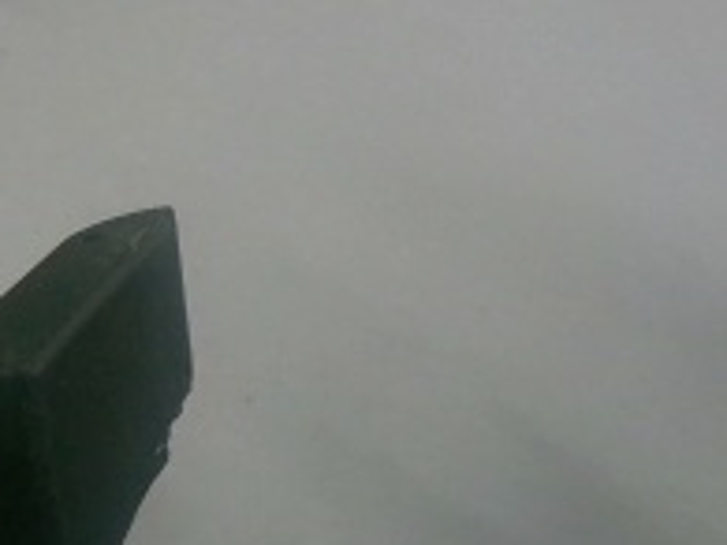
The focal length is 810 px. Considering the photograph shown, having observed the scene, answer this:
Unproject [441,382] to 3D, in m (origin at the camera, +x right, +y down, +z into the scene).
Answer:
(0.014, 0.019, 0.142)

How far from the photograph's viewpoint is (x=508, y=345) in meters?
0.146

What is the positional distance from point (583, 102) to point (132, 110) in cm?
10.0

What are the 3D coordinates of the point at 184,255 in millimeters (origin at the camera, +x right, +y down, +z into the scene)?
(-33, -3, 157)

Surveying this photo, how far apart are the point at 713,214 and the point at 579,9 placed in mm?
69

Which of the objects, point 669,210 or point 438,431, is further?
point 669,210

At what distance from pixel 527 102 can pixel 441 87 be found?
20mm

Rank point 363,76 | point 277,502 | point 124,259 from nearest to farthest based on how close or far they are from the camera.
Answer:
1. point 124,259
2. point 277,502
3. point 363,76

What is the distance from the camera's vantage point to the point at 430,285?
15.3 centimetres

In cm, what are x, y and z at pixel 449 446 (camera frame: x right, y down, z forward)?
(1.5, 2.9, 13.5)

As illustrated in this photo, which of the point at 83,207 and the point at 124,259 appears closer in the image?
the point at 124,259

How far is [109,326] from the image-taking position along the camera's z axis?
8.0 centimetres

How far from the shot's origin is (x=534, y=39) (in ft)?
0.637

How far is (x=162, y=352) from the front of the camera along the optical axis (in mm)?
92

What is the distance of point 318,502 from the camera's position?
0.425 ft

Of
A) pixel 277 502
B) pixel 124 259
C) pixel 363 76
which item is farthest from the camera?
pixel 363 76

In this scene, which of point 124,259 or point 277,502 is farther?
point 277,502

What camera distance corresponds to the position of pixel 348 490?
0.131 meters

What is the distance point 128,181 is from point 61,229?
0.016 m

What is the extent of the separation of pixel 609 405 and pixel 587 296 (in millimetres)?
23

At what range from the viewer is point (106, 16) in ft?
0.645

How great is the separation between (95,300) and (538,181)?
11.1 cm

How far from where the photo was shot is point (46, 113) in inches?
6.99
